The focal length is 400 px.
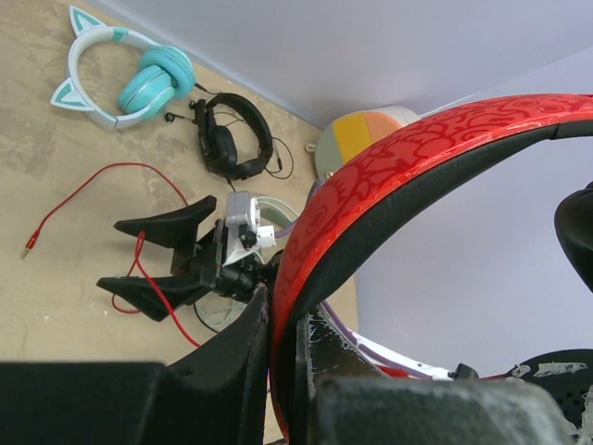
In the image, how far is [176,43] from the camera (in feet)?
2.450

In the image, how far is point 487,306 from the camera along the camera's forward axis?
0.842m

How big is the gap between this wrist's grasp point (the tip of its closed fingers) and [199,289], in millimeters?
285

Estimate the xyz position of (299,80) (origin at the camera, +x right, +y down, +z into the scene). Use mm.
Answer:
(8, -312, 878)

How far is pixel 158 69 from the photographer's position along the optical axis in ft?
2.046

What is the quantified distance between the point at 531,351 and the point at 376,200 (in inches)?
33.44

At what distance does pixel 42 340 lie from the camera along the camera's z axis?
49.3 centimetres

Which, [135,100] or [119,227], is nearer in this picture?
[119,227]

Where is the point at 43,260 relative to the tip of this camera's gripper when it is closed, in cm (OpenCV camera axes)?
(-31.9, 2.1, 36.5)

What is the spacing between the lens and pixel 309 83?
0.889 m

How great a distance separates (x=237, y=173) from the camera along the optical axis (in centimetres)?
72.3

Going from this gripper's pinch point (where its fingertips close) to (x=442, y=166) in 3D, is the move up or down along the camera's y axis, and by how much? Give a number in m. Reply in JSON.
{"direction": "up", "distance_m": 0.041}

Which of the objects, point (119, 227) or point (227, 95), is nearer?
point (119, 227)

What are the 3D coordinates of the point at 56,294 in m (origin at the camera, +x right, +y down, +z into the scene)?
(-0.306, 0.092, 0.515)

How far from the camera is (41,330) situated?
0.494 metres

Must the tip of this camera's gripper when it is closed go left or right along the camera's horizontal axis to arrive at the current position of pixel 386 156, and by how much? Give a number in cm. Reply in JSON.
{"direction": "right", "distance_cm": 2.6}

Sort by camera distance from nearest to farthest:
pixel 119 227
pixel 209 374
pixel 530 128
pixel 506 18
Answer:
1. pixel 209 374
2. pixel 530 128
3. pixel 119 227
4. pixel 506 18

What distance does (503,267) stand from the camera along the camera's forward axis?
836 millimetres

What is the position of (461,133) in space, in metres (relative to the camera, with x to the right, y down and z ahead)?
(0.042, -0.023, 0.100)

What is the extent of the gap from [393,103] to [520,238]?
1.429ft

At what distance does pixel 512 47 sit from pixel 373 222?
90.7cm

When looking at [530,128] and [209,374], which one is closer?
[209,374]

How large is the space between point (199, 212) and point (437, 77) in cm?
68.5

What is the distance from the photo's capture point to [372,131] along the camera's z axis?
0.860 meters

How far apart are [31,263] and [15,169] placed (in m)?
0.121

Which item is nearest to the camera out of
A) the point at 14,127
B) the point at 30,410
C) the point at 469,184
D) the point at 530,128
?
the point at 30,410

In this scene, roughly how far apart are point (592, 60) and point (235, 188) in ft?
2.605
